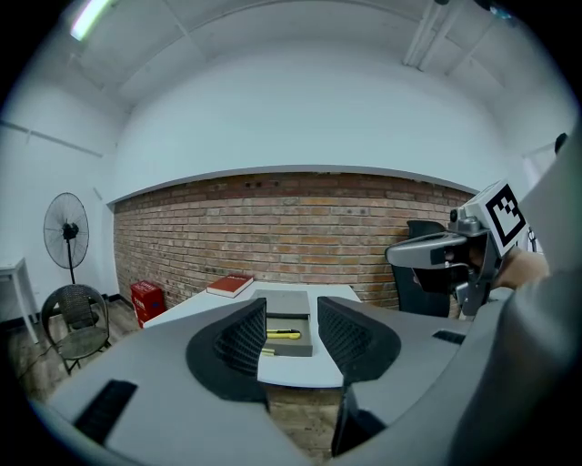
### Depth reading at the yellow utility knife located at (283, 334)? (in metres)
0.357

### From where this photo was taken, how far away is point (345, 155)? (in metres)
0.634

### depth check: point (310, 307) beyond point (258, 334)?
Yep

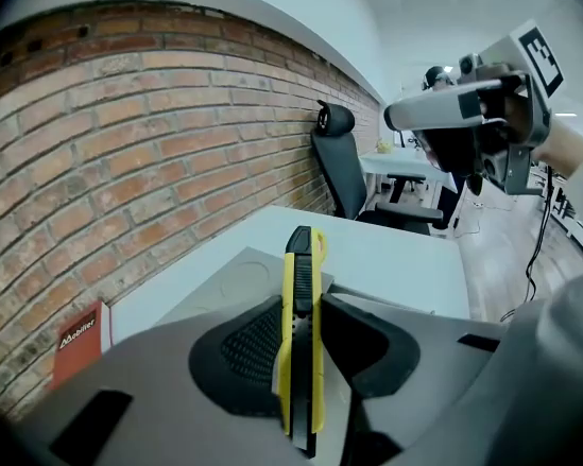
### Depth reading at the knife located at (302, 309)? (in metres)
0.107

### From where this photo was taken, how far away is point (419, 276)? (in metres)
0.243

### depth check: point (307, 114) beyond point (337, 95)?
Nope

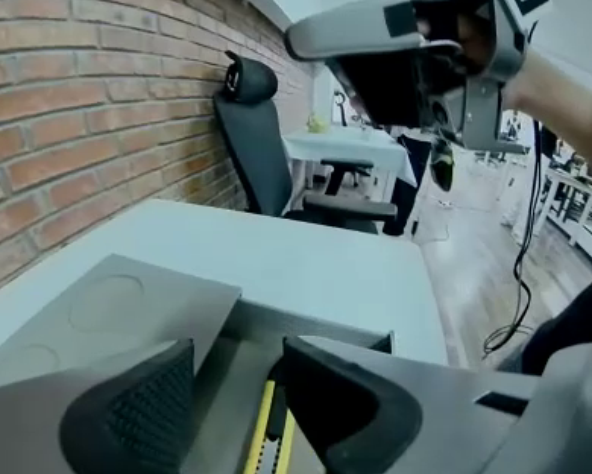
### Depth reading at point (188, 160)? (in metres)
0.615

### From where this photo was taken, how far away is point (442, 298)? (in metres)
1.481

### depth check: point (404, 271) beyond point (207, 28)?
Nope

